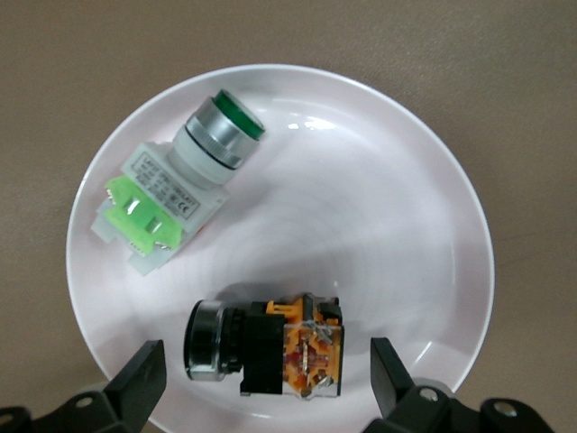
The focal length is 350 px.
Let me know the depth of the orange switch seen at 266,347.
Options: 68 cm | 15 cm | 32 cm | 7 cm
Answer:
15 cm
